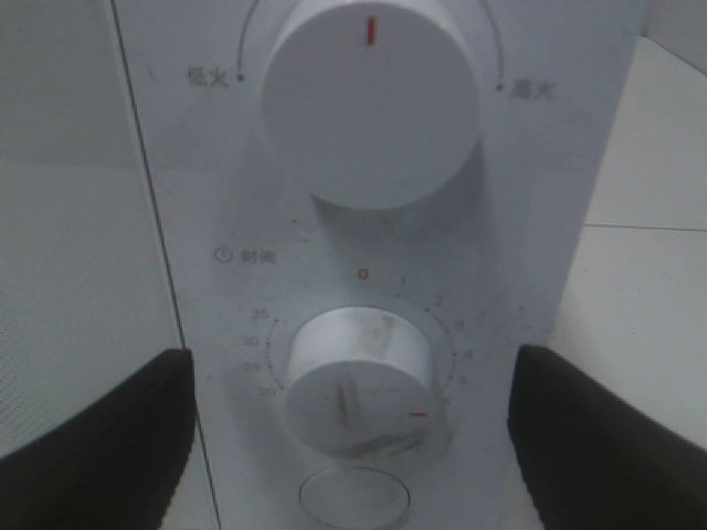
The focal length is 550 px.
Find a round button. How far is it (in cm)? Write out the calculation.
Position in the image: (354, 496)
Edges: (301, 497), (409, 497)
Size in the image = 409 - 301 = 108 px
Actual size ~ 3.5 cm
Depth = focal length * actual size / size in the image = 550 * 3.5 / 108 = 17.8 cm
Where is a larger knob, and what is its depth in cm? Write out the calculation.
Position in the image: (372, 105)
Edges: (262, 105), (478, 105)
Size in the image = 478 - 262 = 216 px
Actual size ~ 3.5 cm
Depth = focal length * actual size / size in the image = 550 * 3.5 / 216 = 8.9 cm
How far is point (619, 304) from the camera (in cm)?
34.4
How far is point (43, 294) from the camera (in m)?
0.139
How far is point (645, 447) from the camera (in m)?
0.078
